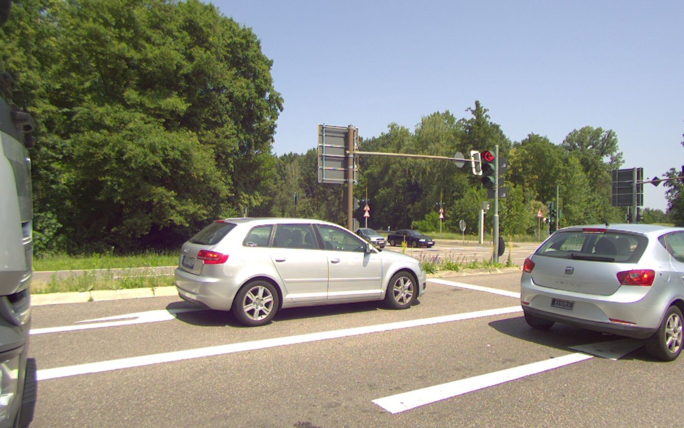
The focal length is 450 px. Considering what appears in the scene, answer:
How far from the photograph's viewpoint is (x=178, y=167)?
21641mm

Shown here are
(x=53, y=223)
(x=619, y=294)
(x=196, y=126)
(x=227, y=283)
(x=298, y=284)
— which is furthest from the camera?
(x=196, y=126)

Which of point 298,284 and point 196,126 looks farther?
point 196,126

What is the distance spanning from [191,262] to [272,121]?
27040mm

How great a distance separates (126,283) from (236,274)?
10.3 feet

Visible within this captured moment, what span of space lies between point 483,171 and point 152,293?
10.2m

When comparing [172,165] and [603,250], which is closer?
[603,250]

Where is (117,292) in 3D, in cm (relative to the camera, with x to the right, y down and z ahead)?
(-382, 128, 737)

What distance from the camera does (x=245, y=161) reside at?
116 feet

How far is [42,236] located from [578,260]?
23.0 meters

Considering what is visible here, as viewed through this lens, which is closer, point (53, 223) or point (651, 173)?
point (53, 223)

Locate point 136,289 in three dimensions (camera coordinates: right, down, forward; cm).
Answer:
(-361, 126, 763)

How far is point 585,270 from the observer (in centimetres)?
536

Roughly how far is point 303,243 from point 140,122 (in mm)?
16061

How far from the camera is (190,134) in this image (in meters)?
24.0

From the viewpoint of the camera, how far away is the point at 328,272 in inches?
259

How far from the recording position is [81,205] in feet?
78.4

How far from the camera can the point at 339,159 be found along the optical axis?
23.8 meters

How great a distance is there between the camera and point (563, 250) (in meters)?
5.61

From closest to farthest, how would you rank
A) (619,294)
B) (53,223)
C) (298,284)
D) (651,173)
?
1. (619,294)
2. (298,284)
3. (53,223)
4. (651,173)

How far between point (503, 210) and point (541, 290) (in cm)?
5825

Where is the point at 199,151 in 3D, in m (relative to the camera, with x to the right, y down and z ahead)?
(-7.63, -3.21, 23.46)

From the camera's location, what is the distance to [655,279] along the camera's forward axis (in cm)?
514
